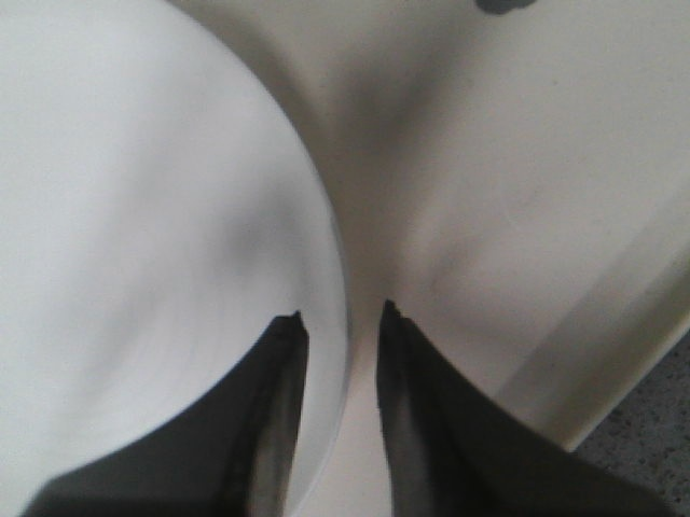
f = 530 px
Prompt: Give the depth of pixel (238,385) relative to the camera. Answer in a sentence.
Response: Pixel (238,385) sits 8.5 cm from the camera.

Prompt: Depth estimate for pixel (461,191), please. Answer in a sentence.
Response: The depth of pixel (461,191) is 13.7 cm.

Prompt: how far is pixel (313,35) from pixel (238,385) in real life
Answer in a sentence.
Response: The real-world distance between pixel (238,385) and pixel (313,35) is approximately 9.3 cm.

Prompt: Tell me how far into the scene pixel (203,388) sits, measured from the camera. Answer in a sentence.
Response: The distance from the camera to pixel (203,388) is 15.1 cm.

Prompt: Please estimate how far pixel (203,388) lies from pixel (568,260). Answer in a sentence.
Response: Measured in 3D, the distance from pixel (203,388) to pixel (568,260) is 10.5 cm.

Prompt: Distance of pixel (394,302) from the lens? Answer in a sentence.
Response: Seen from the camera, pixel (394,302) lies at a depth of 14.2 cm.

Prompt: 10 cm — is pixel (128,418) closer than that to the camera?
Response: No.

Prompt: Depth of pixel (313,35) from the viewer? Answer in a sentence.
Response: From the viewpoint of this photo, pixel (313,35) is 13.8 cm away.

